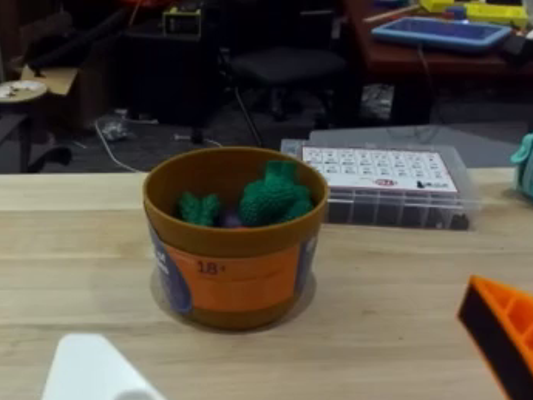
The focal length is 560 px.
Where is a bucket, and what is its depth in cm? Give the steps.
Pixel: (232, 271)
Edge pixels: (152, 239), (315, 239)
Size in pixels = 315 - 152 = 163 px
Real size ≈ 11.8 cm
Depth = focal length * real size / size in pixels = 560 * 11.8 / 163 = 40.5 cm
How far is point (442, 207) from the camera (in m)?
0.55
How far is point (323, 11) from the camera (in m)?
2.74
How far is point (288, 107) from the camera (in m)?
3.19
